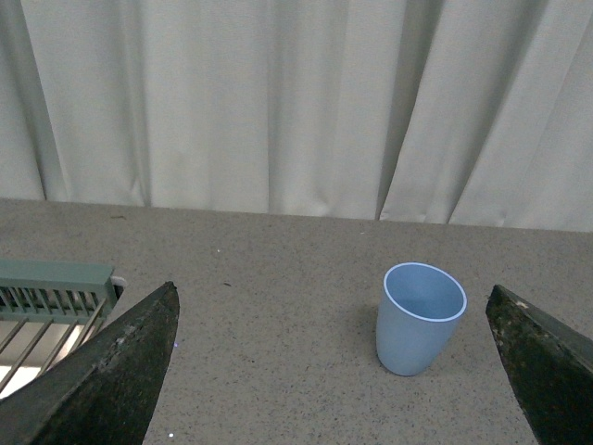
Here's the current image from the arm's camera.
Q1. To grab the blue cup, do I steer left or right?
A1. right

Q2. fingertips to the blue cup, forward component along the approach axis only?
A2. 23.0 cm

